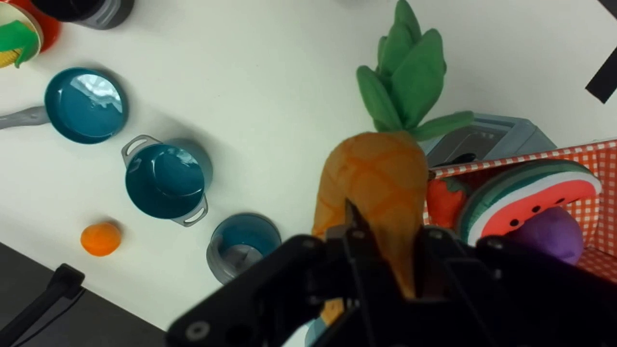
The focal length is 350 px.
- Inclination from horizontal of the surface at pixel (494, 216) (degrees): 14
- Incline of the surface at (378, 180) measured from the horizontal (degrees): 51
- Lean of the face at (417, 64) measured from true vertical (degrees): 61
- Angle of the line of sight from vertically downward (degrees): 15
